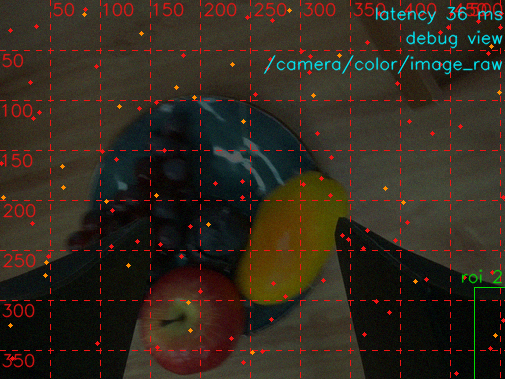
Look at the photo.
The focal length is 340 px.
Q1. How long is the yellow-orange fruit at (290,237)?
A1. 10.7 centimetres

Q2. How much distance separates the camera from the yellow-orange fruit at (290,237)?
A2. 23.5 centimetres

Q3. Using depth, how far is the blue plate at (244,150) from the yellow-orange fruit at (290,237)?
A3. 9.3 centimetres

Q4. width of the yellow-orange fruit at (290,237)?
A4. 6.0 centimetres

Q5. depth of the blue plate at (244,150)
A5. 29.1 centimetres

